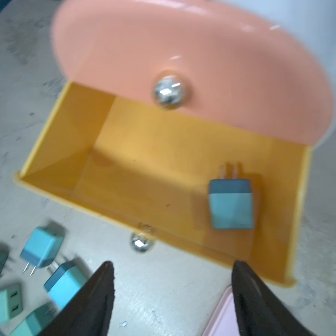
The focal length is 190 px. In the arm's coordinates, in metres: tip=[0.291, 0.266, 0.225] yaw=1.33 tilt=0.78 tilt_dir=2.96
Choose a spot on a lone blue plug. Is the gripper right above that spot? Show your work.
Lone blue plug: at (231, 206)
Where the gripper would land: (183, 246)
Offset right in the picture: about 0.050 m
Offset up in the picture: about 0.042 m
Picture right, in the arm's axes = (cos(yaw), sin(yaw)) = (cos(1.33), sin(1.33)) = (0.238, 0.971)
Picture up, in the arm's axes = (-sin(yaw), cos(yaw)) = (-0.971, 0.238)
Move = offset right * picture right + offset up * picture up = 0.050 * (0.238, 0.971) + 0.042 * (-0.971, 0.238) = (-0.029, 0.059) m
Goal = tip + move = (0.291, 0.266) + (-0.029, 0.059) = (0.262, 0.325) m
Distance to move = sqrt((-0.029)^2 + 0.059^2) = 0.066 m
Lined up (within 0.02 m)? 0.066 >= 0.02, so no
